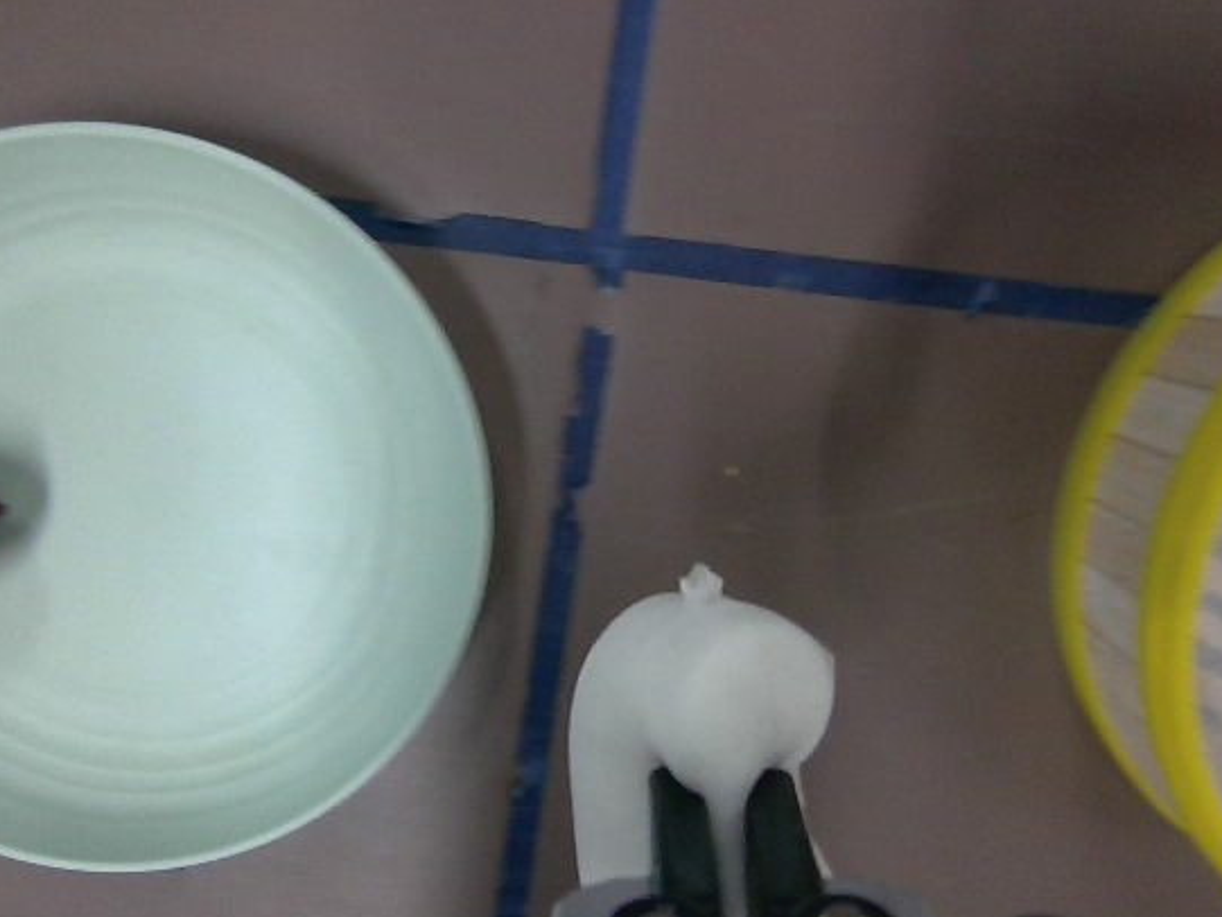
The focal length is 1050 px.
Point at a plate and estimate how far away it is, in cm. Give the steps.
Pixel: (208, 396)
Edges: (199, 141), (199, 861)
Size in pixels = 861 − 141 = 720 px
Real size ≈ 19.3 cm
Distance = focal length × real size / size in pixels = 1050 × 19.3 / 720 = 28.1 cm
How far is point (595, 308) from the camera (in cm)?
29.9
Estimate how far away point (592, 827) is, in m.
0.16
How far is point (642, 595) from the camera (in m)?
0.31
